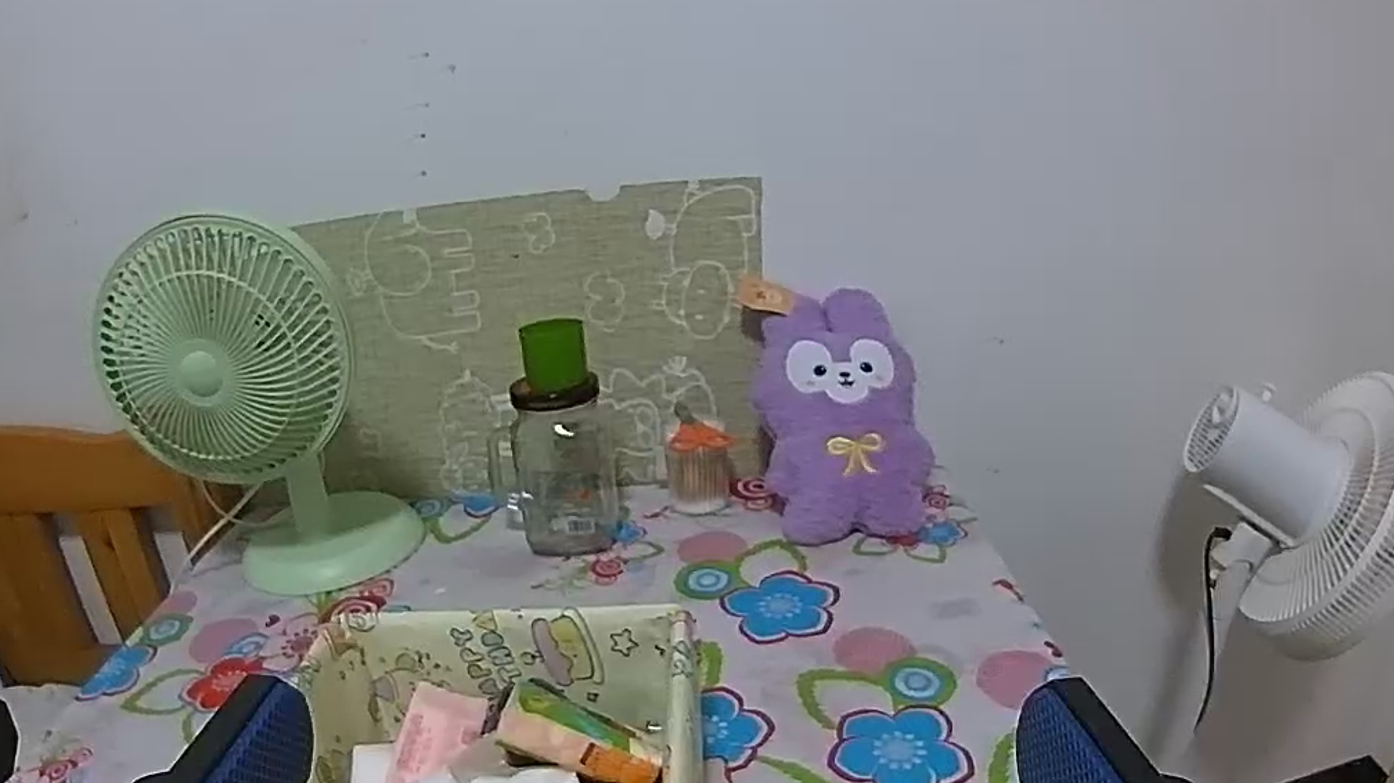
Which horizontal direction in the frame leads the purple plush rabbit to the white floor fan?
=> right
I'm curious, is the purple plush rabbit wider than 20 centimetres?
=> nope
